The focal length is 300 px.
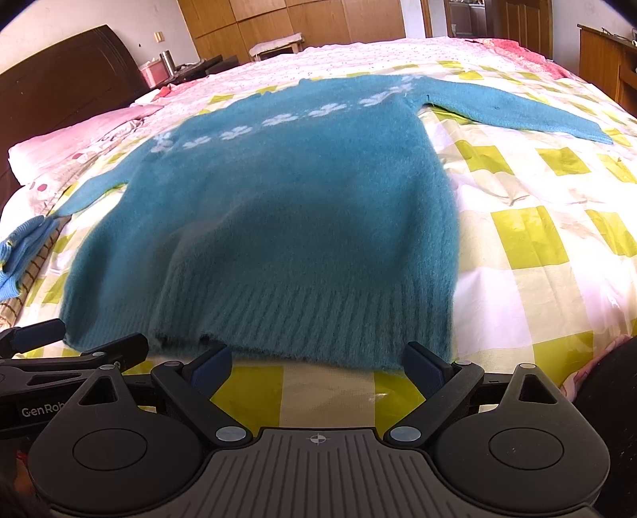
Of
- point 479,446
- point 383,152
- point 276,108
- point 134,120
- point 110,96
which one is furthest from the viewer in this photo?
point 110,96

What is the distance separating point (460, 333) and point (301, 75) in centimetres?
72.2

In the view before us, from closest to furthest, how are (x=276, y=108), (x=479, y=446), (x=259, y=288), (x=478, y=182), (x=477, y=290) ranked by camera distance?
1. (x=479, y=446)
2. (x=477, y=290)
3. (x=259, y=288)
4. (x=478, y=182)
5. (x=276, y=108)

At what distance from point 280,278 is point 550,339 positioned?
176 mm

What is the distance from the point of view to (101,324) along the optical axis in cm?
21.8

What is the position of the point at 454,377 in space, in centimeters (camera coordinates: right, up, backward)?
(4.0, -3.0, -7.9)

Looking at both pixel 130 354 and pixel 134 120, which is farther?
pixel 134 120

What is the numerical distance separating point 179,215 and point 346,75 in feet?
1.68

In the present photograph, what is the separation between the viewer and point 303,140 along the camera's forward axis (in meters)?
0.31

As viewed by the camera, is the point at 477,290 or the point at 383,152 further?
the point at 383,152

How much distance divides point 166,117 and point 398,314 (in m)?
1.00

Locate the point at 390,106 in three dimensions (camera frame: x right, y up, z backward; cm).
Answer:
(8.2, 19.9, -30.2)

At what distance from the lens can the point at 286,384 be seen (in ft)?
0.53

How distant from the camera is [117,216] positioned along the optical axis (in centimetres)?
31.3

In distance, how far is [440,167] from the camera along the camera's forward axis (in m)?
0.23

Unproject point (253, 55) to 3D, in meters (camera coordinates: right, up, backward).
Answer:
(-0.441, 1.460, -1.544)

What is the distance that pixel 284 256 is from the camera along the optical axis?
205 mm

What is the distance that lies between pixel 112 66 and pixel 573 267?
5.884 feet

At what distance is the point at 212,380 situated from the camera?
0.336ft

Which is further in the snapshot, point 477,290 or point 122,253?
point 122,253

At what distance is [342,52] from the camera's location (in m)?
0.78

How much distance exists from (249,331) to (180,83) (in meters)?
1.65

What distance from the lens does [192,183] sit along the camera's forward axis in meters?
0.31
